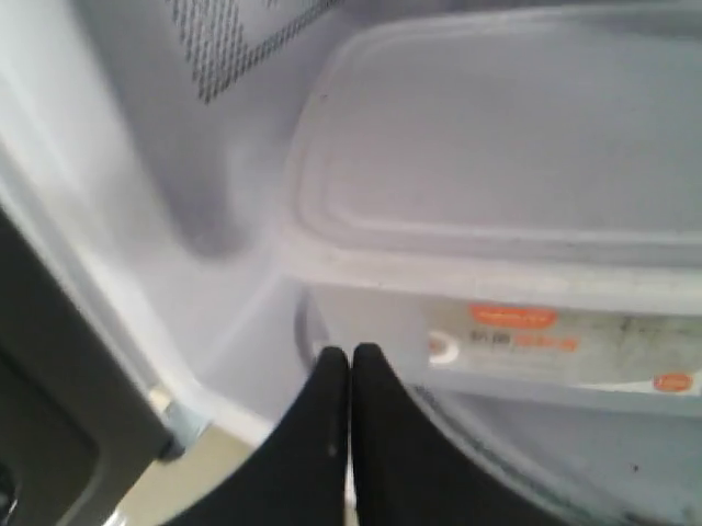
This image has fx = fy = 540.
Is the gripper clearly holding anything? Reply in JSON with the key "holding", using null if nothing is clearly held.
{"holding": null}
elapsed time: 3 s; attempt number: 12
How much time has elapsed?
The elapsed time is 3 seconds.
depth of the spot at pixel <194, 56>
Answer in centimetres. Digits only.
15.9
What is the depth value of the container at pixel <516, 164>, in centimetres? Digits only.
13.5
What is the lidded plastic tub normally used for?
Storing things, often food
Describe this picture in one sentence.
A blurry close-up shows dark gripper fingers in front of a pale plastic container with a lid and an orange-and-white label, inside what looks like a white appliance or compartment.
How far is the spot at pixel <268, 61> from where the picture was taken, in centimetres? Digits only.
19.9
